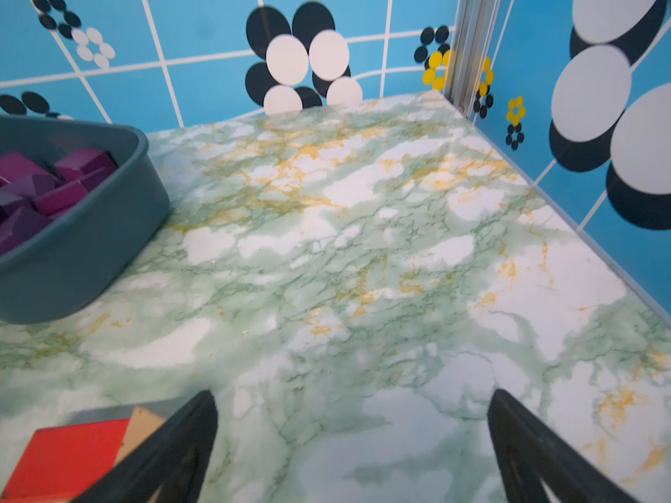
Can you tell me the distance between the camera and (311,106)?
0.42 metres

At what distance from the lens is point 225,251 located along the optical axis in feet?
0.80

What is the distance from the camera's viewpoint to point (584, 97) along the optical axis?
0.27 metres

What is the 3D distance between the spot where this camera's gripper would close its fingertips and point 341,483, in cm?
7.7

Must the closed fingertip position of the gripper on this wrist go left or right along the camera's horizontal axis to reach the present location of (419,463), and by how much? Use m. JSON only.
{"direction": "right", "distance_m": 0.040}

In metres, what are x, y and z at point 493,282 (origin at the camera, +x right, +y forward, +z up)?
(0.120, 0.210, -0.022)

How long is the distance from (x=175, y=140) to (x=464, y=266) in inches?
14.69

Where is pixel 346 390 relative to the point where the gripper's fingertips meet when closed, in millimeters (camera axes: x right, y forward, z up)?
(3, 75, -29)

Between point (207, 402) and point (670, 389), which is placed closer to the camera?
point (207, 402)

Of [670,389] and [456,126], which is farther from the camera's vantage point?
[456,126]

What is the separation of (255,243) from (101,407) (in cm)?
13.9

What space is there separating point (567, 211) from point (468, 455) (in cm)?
29.2

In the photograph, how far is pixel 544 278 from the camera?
0.687 ft

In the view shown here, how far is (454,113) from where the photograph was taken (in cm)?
37.7

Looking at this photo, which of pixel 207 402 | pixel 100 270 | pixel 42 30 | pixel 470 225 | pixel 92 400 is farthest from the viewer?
pixel 42 30

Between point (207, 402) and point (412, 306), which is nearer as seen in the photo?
point (207, 402)

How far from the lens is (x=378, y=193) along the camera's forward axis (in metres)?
0.28

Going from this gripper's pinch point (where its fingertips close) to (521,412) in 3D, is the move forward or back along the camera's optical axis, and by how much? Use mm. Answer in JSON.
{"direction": "back", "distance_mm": 17}

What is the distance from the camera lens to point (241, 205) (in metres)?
0.28

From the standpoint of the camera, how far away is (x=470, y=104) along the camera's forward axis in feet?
1.43

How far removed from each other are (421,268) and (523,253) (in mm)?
85

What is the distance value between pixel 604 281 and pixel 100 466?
1.090 ft

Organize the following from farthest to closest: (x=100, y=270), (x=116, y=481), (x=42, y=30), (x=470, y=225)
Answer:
(x=42, y=30)
(x=470, y=225)
(x=100, y=270)
(x=116, y=481)

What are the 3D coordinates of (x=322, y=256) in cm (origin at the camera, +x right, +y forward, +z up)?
(-1.0, 23.5, -0.4)

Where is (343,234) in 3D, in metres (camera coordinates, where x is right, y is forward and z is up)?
(0.008, 0.249, 0.015)

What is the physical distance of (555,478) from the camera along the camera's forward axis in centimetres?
6.3

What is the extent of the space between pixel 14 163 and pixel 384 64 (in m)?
0.44
